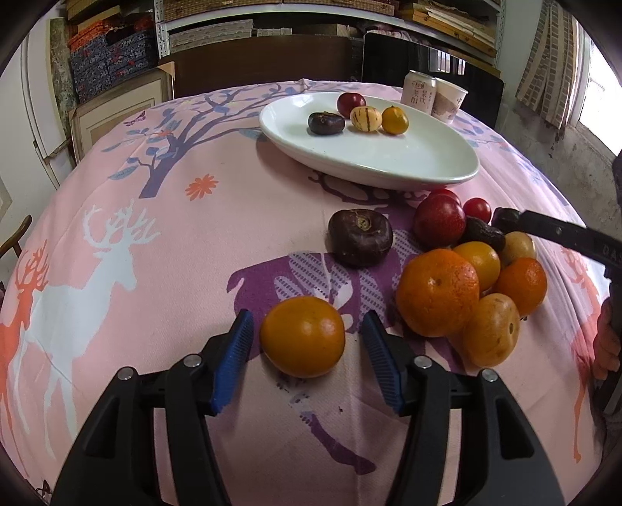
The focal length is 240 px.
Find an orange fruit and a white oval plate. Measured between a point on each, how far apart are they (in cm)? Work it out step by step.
Orange fruit: at (302, 337), depth ≈ 9.1 cm
White oval plate: at (408, 164), depth ≈ 22.4 cm
Difference across the image ≈ 16.9 cm
Depth difference = 22.4 − 9.1 = 13.3 cm
Total distance = √(difference across the image² + depth difference²) = √(16.9² + 13.3²) = 21.5 cm
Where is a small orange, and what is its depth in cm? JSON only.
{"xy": [395, 121], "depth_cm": 25.1}
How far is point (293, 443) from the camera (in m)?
0.086
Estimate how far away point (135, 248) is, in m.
0.152
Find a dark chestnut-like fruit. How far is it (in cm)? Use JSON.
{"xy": [325, 123], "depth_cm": 23.7}
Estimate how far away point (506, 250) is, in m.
0.137
